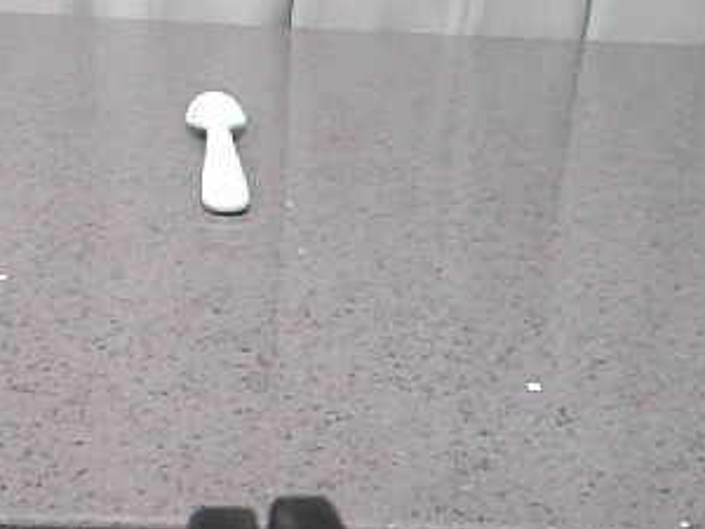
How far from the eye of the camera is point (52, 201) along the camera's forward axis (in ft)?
1.72

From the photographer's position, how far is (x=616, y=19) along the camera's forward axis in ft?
3.07

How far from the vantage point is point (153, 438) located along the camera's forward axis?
13.74 inches

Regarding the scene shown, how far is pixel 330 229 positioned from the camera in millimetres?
521

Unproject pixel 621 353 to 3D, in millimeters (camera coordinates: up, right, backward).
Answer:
(-32, 95, -430)

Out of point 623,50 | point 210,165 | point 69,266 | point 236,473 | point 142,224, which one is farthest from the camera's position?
point 623,50

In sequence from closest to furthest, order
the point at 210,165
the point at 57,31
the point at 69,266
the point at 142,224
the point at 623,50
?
the point at 69,266, the point at 142,224, the point at 210,165, the point at 57,31, the point at 623,50

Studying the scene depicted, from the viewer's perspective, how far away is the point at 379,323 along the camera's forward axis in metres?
0.44

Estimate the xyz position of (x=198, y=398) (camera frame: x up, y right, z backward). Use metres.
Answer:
(-0.043, -0.049, -0.373)

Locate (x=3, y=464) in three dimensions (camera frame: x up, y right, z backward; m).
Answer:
(-0.057, -0.099, -0.329)

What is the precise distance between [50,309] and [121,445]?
0.10 metres

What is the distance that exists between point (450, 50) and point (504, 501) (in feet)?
1.90

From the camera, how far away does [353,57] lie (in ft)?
2.70

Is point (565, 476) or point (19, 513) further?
point (565, 476)

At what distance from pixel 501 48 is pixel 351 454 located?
584mm

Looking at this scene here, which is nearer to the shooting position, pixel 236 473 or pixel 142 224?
pixel 236 473

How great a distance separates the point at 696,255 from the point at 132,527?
12.21 inches

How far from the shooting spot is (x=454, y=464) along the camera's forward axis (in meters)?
0.35

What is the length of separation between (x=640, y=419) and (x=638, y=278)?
12.0 cm

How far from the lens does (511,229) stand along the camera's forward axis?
0.54 meters

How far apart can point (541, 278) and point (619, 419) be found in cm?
11.1

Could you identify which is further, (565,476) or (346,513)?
(565,476)

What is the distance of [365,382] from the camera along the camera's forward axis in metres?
0.39
